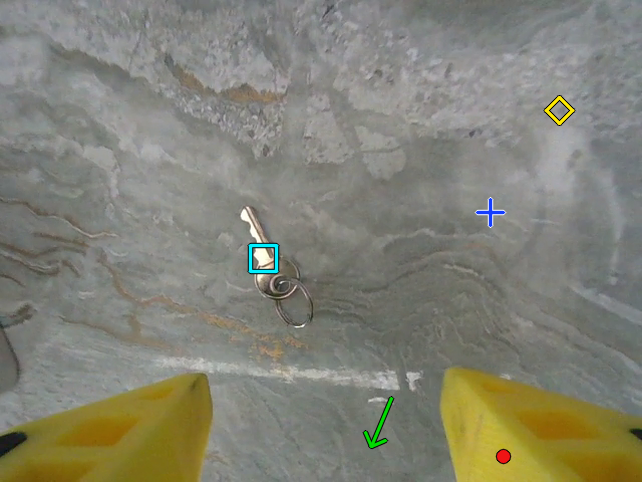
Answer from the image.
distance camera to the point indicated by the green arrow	13 cm
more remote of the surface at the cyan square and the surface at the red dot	the surface at the cyan square
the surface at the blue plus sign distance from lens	11 cm
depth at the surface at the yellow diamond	10 cm
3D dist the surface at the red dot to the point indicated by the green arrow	7 cm
